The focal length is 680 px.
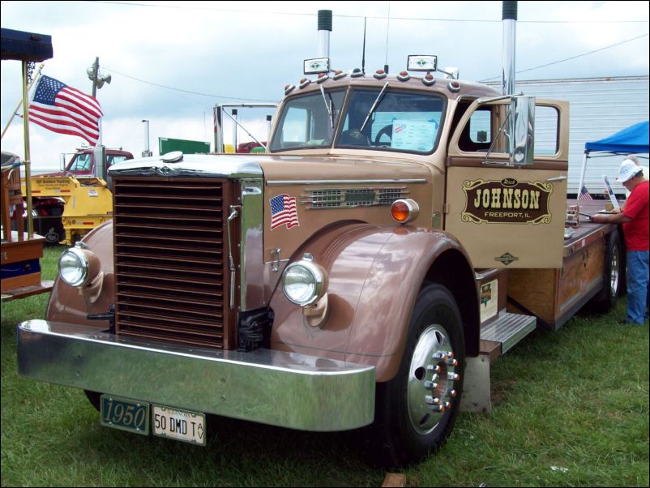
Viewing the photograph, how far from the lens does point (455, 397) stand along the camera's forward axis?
3.79 metres

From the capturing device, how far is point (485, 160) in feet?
15.5

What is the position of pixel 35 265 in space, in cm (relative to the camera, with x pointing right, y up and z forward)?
(-270, -20, 635)

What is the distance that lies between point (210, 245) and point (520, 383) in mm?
2725

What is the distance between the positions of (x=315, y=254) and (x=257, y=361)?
727mm

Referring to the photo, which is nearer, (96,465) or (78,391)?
(96,465)

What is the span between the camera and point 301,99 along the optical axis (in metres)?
5.29

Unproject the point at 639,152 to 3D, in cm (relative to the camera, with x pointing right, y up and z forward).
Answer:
(561, 163, 1214)

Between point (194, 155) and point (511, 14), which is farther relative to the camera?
point (511, 14)

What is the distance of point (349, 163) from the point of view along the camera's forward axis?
4137mm

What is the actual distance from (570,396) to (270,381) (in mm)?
2589

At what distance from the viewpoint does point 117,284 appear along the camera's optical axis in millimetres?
3494

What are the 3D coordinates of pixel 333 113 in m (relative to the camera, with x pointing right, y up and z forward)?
(0.06, 0.94, 4.90)

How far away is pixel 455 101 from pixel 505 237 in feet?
3.37

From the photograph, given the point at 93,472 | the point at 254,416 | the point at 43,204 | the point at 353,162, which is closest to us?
the point at 254,416

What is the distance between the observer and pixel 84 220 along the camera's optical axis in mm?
13383

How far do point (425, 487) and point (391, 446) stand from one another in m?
0.27

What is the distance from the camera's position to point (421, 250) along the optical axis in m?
3.40

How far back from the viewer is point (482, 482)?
3373mm

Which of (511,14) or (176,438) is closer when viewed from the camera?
(176,438)

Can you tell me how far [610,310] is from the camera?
7.73m

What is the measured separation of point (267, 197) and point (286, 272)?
415 millimetres

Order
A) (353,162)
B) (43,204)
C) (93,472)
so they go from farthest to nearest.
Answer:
(43,204)
(353,162)
(93,472)
